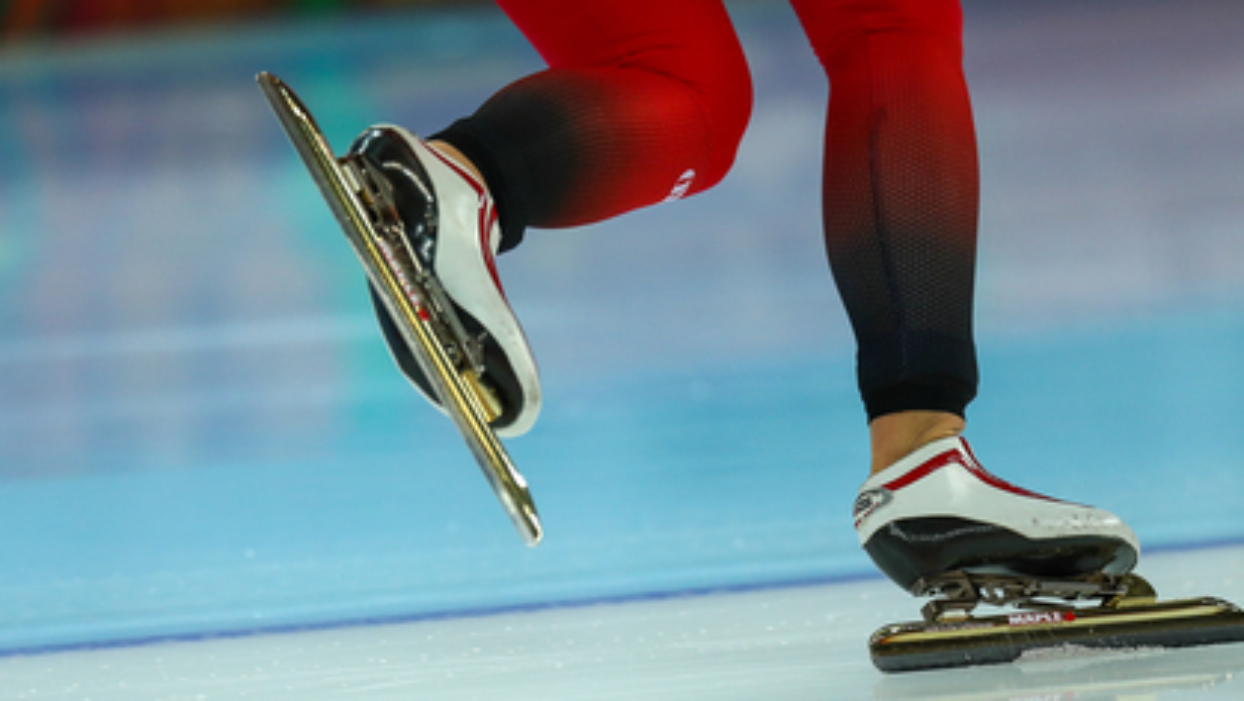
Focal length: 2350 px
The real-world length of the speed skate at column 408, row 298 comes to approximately 0.40 m.
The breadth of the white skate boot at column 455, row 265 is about 0.10 m.
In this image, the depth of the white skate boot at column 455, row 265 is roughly 1.75 m.
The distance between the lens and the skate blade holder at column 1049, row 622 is 1.82 m.
